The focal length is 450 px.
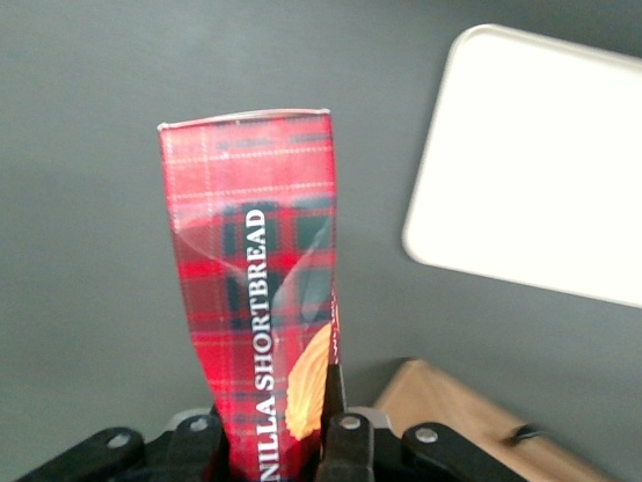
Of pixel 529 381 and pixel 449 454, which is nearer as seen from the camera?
pixel 449 454

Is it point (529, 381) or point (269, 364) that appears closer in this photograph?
point (269, 364)

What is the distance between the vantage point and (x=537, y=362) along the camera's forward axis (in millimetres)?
570

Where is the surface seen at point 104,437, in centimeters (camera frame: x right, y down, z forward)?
(-5.3, 4.8, 10.8)

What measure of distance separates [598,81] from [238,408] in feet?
1.811

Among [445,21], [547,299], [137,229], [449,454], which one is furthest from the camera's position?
[547,299]

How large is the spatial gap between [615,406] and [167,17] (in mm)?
717

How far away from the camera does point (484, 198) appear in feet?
1.705

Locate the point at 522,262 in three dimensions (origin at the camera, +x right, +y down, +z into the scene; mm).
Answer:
(240, 26, 538)

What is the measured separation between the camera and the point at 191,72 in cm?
47.7

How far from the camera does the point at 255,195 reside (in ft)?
0.345

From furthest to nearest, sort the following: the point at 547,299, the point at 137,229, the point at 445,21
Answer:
1. the point at 547,299
2. the point at 137,229
3. the point at 445,21

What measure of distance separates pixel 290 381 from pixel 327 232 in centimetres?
3.9

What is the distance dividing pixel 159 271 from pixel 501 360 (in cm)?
43.3

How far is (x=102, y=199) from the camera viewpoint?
50.1cm

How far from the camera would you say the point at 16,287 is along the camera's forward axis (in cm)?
51.8

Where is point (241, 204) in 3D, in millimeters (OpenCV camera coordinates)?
(-19, -9, 105)

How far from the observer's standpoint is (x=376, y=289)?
53.9 cm

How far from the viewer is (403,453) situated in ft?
0.361

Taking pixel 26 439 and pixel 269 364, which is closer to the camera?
pixel 269 364

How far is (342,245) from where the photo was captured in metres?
0.526

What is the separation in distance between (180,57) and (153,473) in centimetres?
46.6

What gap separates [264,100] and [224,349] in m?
0.418
